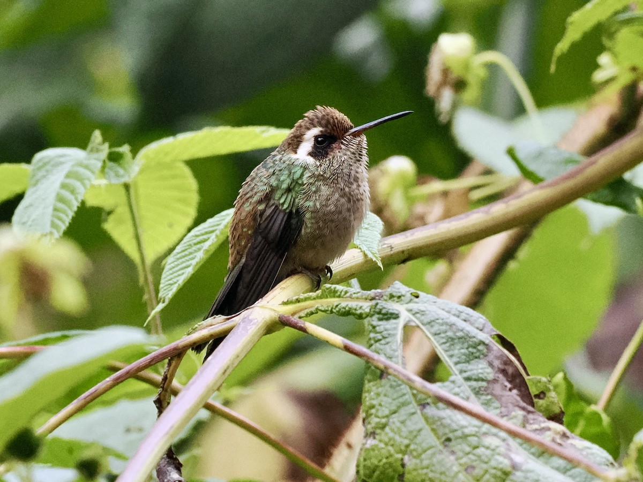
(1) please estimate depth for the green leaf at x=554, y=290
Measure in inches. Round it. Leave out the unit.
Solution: 13
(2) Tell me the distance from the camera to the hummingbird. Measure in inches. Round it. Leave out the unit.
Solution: 11
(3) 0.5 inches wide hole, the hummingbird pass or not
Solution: no
